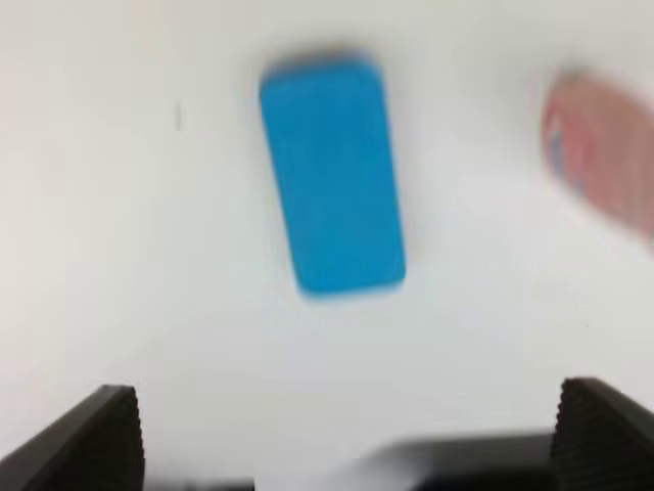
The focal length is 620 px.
Operator: Looking at this wrist-camera photo, should the end effector go up or down to be pointed right at the blue eraser block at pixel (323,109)?
Robot: up
Operator: Estimate how much forward motion is left before the fingertips come level with the blue eraser block. Answer in centimeters. Roughly is fine.
Robot: about 16 cm
